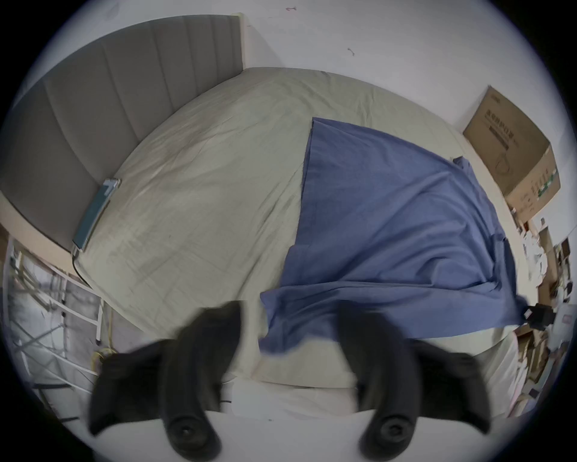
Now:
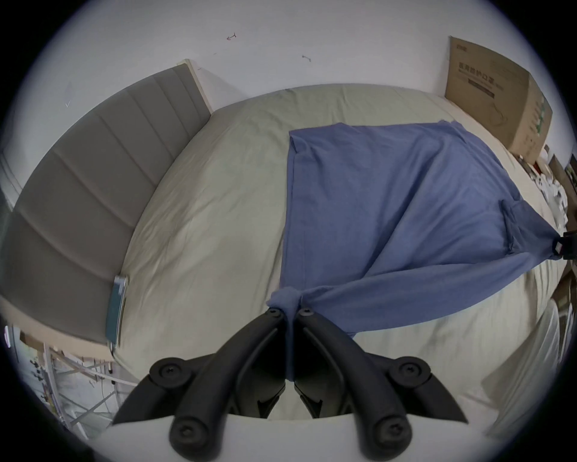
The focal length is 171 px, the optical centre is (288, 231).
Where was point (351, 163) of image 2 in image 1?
[367, 139]
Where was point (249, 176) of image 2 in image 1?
[275, 120]
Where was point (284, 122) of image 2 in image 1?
[315, 93]
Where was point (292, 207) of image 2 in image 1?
[311, 151]
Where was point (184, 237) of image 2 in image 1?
[198, 151]
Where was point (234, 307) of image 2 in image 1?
[235, 214]
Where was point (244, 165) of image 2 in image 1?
[272, 112]
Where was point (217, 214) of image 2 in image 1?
[238, 139]
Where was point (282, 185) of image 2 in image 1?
[305, 134]
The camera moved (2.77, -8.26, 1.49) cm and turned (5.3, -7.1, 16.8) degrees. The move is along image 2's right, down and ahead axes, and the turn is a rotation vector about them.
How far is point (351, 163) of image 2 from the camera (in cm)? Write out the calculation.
In image 1: (367, 139)
Lens distortion: too large to triangulate
Estimated depth: about 27.8 cm
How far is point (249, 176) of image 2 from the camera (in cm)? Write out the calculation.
In image 1: (275, 120)
Lens distortion: too large to triangulate
Estimated depth: about 32.2 cm
